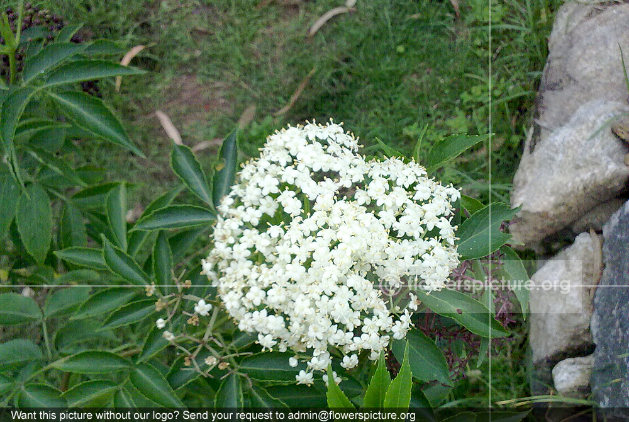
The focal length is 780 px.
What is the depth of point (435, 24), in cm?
90.8
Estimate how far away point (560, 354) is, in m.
0.758
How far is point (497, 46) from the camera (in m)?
0.888
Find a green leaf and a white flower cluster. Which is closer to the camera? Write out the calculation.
Green leaf: at (87, 71), depth ≈ 63.7 cm
White flower cluster: at (329, 246), depth ≈ 55.6 cm
Compare the depths: 55.6 < 63.7
Answer: white flower cluster
